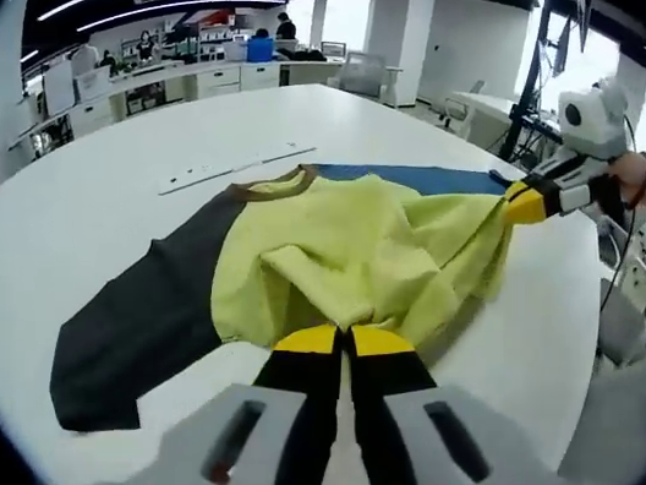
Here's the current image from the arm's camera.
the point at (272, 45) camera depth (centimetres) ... 186.2
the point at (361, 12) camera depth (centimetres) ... 344.9
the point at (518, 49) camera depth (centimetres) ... 228.5
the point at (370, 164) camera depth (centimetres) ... 42.9
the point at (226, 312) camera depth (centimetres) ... 20.2
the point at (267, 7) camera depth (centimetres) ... 410.0
